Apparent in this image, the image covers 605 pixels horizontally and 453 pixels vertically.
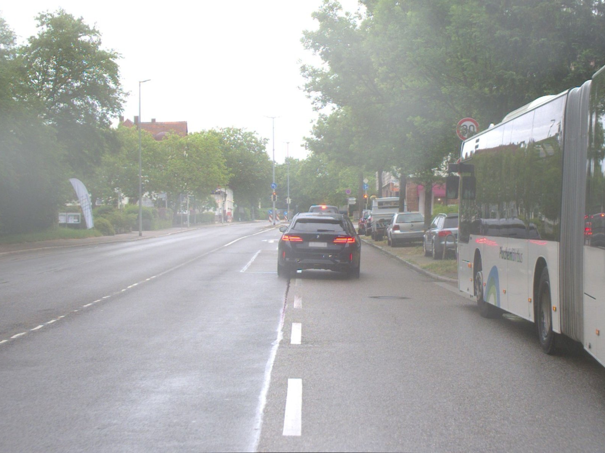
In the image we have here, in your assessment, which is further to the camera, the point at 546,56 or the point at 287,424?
the point at 546,56

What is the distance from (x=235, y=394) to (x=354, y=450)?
2.47m

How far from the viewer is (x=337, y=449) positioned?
795 centimetres

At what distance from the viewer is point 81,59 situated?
235 ft

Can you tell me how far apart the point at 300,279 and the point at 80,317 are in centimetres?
1160

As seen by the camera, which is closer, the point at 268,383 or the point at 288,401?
the point at 288,401

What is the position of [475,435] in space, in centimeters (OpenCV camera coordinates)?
(115, 138, 862)

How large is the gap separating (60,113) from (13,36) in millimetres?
10843

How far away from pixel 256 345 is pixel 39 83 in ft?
178

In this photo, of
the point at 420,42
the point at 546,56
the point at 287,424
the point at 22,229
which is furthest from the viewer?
the point at 22,229

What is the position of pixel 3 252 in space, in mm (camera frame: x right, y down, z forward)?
(-12391, 1071, 53738)

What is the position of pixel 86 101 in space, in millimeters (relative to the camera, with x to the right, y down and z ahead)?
(-11849, -6789, 70881)

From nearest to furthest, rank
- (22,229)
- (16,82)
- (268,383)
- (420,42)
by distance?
(268,383) → (420,42) → (16,82) → (22,229)

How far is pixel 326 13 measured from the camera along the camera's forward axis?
46.1m

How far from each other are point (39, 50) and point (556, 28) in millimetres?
45222

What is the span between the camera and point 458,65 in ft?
116

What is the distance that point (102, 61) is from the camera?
7235 centimetres

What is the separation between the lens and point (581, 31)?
94.6 ft

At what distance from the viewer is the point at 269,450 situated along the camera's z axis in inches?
308

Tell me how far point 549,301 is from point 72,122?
208 ft

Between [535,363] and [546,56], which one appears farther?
[546,56]

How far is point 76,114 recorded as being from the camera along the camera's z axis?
70505 mm

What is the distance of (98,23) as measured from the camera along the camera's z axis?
7149cm
